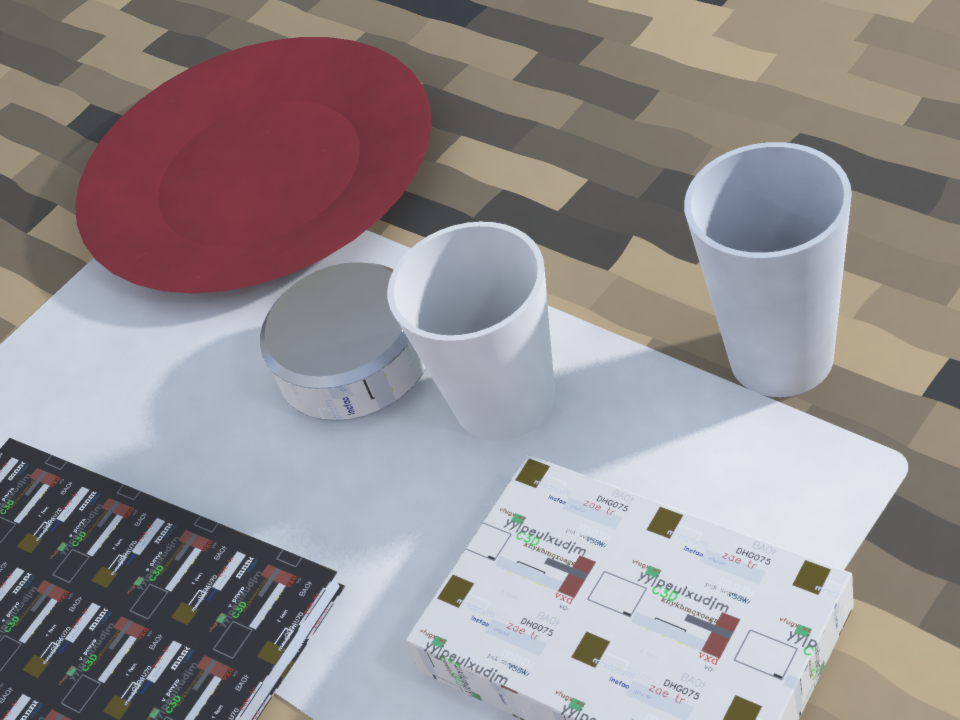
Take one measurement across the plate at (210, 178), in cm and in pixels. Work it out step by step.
Real size ≈ 22.1 cm
Edges: (77, 223), (429, 106)
Size in pixels = √((429 - 77)² + (223 - 106)²) = 371 px
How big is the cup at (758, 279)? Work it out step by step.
Real size ≈ 12.0 cm
Edges: (747, 388), (774, 142)
Size in pixels = √((774 - 747)² + (388 - 142)²) = 247 px
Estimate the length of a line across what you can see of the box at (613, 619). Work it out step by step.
Real size ≈ 15.8 cm
Edges: (456, 562), (811, 692)
Size in pixels = √((811 - 456)² + (692 - 562)²) = 378 px
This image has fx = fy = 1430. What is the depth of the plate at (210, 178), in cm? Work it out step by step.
Depth = focal length · real size / size in pixels = 1430 · 22.1 / 371 = 85.2 cm
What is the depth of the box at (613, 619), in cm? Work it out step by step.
Depth = focal length · real size / size in pixels = 1430 · 15.8 / 378 = 59.8 cm
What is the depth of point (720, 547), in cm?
60.1
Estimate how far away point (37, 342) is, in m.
0.819
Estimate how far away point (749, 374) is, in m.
0.675
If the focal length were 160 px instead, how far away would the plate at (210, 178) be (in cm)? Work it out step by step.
Depth = focal length · real size / size in pixels = 160 · 22.1 / 371 = 9.5 cm
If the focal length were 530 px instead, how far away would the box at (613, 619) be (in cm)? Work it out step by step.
Depth = focal length · real size / size in pixels = 530 · 15.8 / 378 = 22.2 cm
